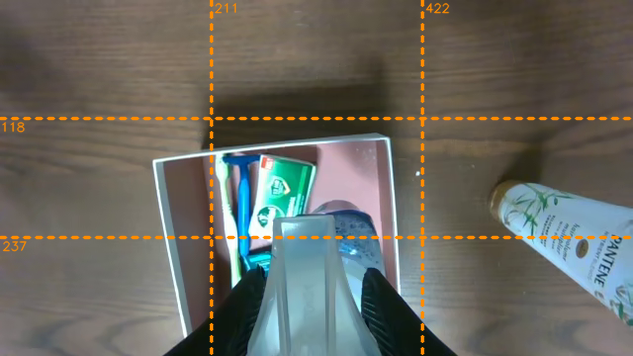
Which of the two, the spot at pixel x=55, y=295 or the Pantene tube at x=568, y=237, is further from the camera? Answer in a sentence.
Of the spot at pixel x=55, y=295 and the Pantene tube at x=568, y=237, the more distant from the viewpoint is the spot at pixel x=55, y=295.
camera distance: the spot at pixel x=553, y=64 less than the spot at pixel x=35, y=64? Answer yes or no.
yes
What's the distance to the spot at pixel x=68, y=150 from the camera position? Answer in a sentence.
The z-distance from the camera to the spot at pixel x=68, y=150 is 36.4 centimeters.
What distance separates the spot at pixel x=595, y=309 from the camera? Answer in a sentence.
The camera is separated from the spot at pixel x=595, y=309 by 34.0 centimeters.
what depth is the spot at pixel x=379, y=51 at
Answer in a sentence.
The spot at pixel x=379, y=51 lies at roughly 31.7 centimeters from the camera.
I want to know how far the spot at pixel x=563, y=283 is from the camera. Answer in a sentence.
The photo places the spot at pixel x=563, y=283 at a depth of 33.8 centimeters.
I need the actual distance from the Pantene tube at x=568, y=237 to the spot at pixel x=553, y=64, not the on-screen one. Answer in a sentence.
The distance separating the Pantene tube at x=568, y=237 and the spot at pixel x=553, y=64 is roughly 18.1 centimeters.
